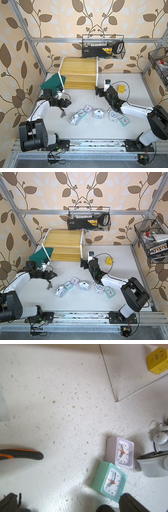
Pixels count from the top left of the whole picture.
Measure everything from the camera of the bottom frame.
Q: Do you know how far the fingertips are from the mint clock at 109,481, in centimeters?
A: I estimate 14.2 centimeters.
